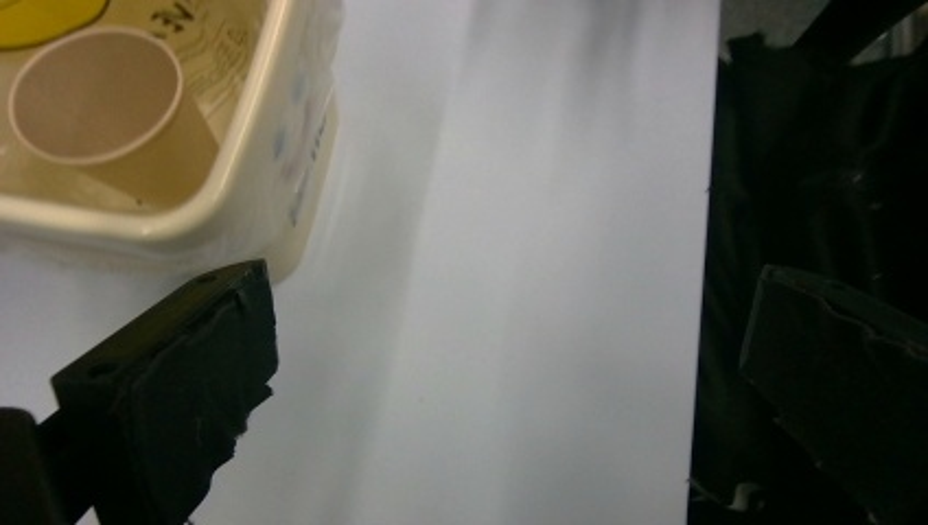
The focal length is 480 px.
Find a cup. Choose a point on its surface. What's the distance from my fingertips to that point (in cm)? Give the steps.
Where the fingertips would meet: at (504, 294), depth ≈ 11.4 cm
Cup: at (108, 119), depth ≈ 25.7 cm
Forward = object depth − fingertip depth = 25.7 − 11.4 = 14.3 cm
Right of the fingertips ≈ -20.4 cm
Down from the fingertips ≈ -8.6 cm
Straight-line distance = √(forward² + right² + down²) = √(14.3² + (-20.4)² + (-8.6)²) = 26.4 cm
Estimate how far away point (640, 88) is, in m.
0.356
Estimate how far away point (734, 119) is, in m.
0.369
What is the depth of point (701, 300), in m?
0.335
